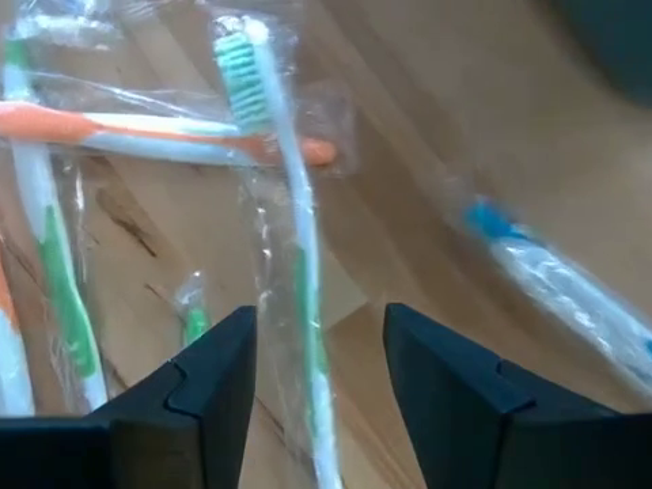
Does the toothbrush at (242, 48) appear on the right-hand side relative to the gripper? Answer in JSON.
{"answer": false}
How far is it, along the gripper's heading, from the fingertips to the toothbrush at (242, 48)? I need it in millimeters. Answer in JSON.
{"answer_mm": 38}
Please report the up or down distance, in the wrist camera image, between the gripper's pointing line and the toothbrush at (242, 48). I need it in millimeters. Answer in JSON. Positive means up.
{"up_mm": 64}
